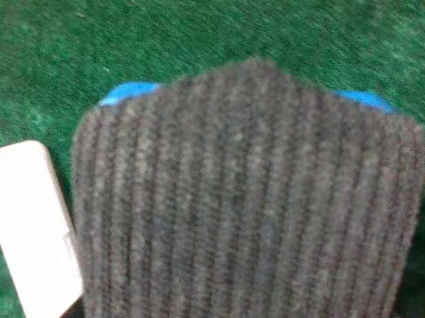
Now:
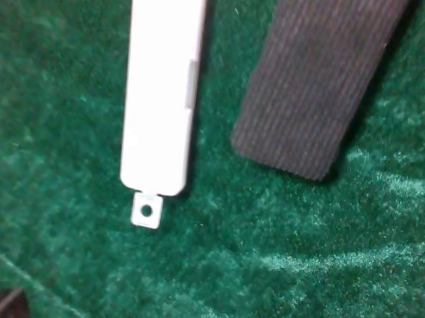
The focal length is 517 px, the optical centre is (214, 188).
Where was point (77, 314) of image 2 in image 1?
out of view
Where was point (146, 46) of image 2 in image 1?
[12, 240]
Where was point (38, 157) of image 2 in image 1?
out of view
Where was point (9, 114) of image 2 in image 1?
out of view
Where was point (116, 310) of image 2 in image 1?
out of view
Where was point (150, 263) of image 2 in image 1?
out of view
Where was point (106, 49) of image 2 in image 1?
out of view
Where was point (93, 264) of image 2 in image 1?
out of view
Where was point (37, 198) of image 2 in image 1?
out of view
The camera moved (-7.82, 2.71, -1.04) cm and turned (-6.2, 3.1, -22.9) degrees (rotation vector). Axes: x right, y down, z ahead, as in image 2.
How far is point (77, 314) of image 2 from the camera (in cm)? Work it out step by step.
Match in image 1: out of view, so can't triangulate
Depth by eye: about 33.9 cm
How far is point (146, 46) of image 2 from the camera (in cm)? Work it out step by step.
Match in image 1: (12, 240)
Lens distortion: small
With the camera's turn undone = (12, 240) rotated by (6.2, -3.1, 22.9) degrees = (-14, 95)
Shift in x = -14 - 146 = -160 px
Pixels from centre = -14 - 214 = -228 px
Depth = (focal length * move right - pixels from centre * move ahead) / shift = (517 * (-7.82) - (-228) * (-1.04)) / (-160) = (-4042.94 - 237.12) / (-160) = -4280.06 / (-160) = 26.8 cm
